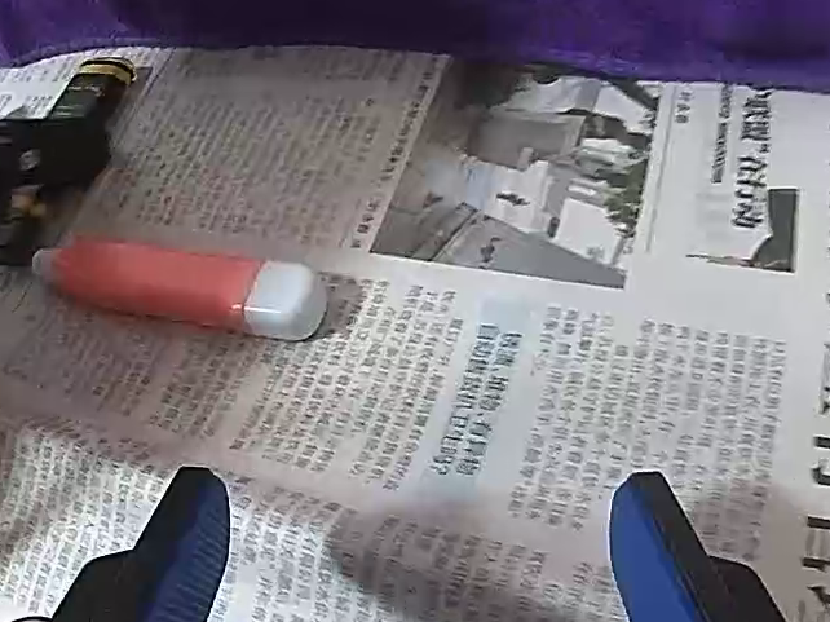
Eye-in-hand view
How much is the width of the white cap at pixel (286, 304)?

I'd say 18 millimetres.

